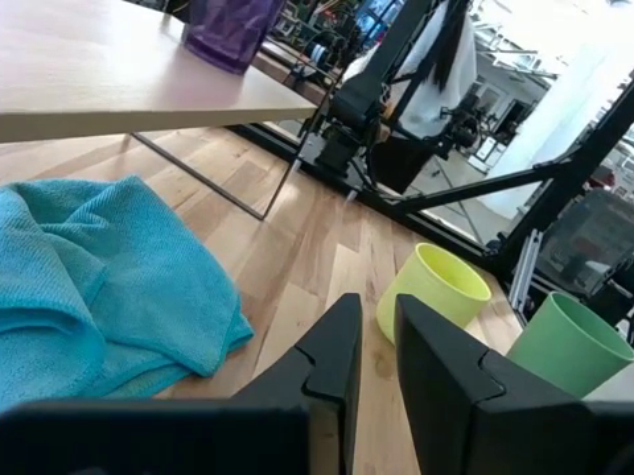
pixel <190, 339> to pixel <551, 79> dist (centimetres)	430.0
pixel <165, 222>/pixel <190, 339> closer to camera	pixel <190, 339>
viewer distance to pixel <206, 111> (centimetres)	26.2
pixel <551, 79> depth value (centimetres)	368.3
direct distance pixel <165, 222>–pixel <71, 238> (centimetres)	6.5
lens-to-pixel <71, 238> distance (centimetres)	30.4
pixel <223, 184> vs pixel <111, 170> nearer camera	pixel <111, 170>
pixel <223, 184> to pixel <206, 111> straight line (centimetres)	29.6
